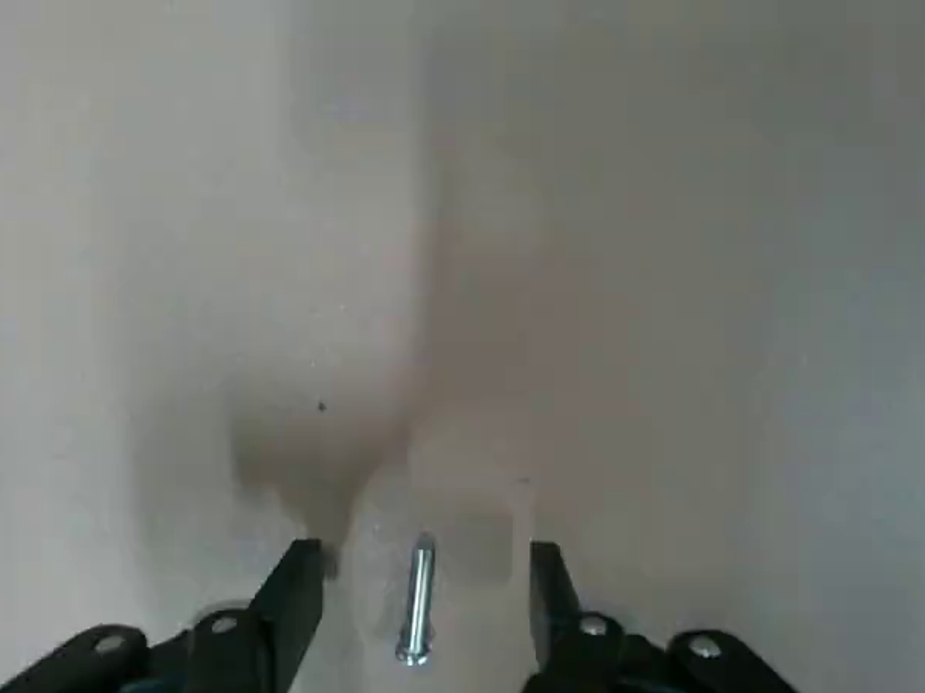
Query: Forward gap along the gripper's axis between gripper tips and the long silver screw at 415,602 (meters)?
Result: 0.009
